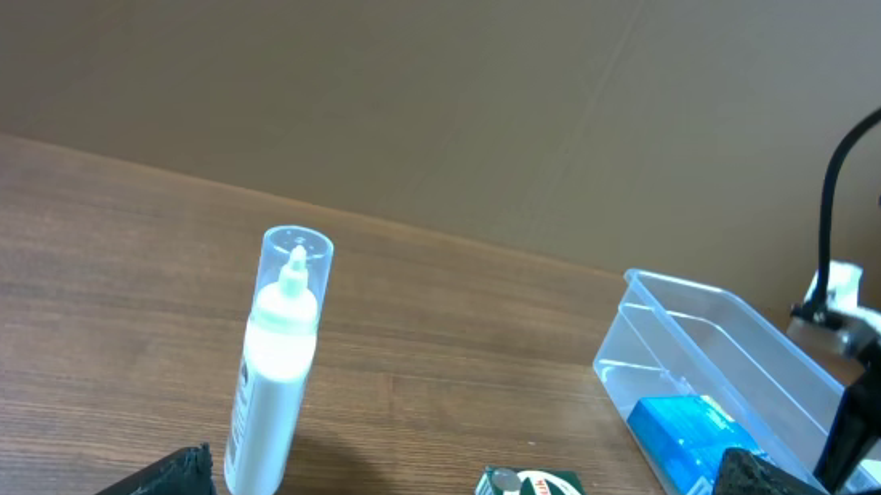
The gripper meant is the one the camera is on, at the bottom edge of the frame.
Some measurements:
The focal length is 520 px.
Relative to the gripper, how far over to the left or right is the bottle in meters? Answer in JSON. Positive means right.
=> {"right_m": -0.079}
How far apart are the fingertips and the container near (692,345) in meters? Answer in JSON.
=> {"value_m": 0.322}
